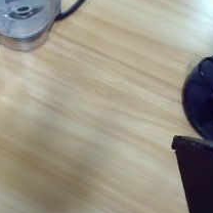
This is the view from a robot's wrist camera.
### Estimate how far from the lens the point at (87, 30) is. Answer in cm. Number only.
37.3

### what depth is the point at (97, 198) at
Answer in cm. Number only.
30.5

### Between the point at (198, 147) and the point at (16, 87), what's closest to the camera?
point at (198, 147)

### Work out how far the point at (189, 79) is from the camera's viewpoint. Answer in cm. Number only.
36.1

